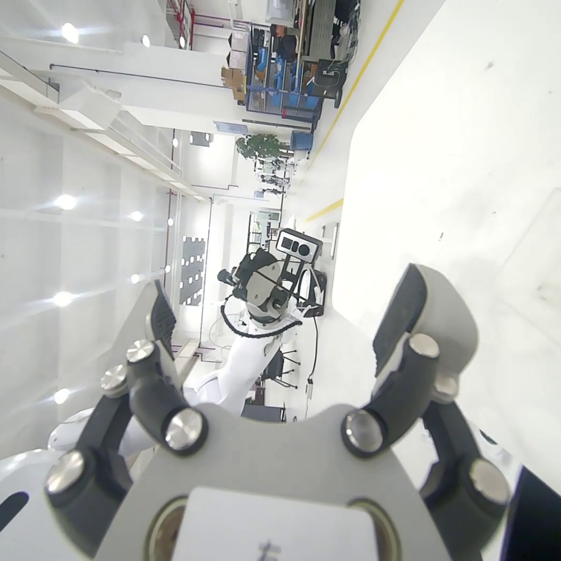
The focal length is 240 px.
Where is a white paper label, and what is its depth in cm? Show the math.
Position in the image: (223, 525)
Opposite edges: (182, 524), (372, 524)
Apparent size = 372 − 182 = 190 px
Physical size ≈ 3.4 cm
Depth = focal length × physical size ÷ apparent size = 240 × 3.4 ÷ 190 = 4.3 cm
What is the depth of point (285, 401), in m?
5.106
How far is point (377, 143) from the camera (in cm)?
57.1
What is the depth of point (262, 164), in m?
6.353
